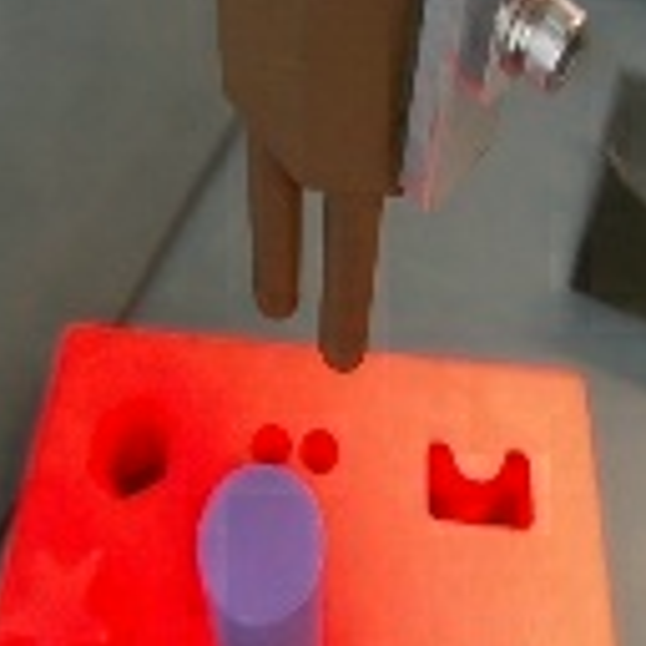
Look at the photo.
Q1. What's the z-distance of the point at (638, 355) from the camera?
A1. 0.416m

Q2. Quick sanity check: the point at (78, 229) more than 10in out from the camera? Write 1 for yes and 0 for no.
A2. 1

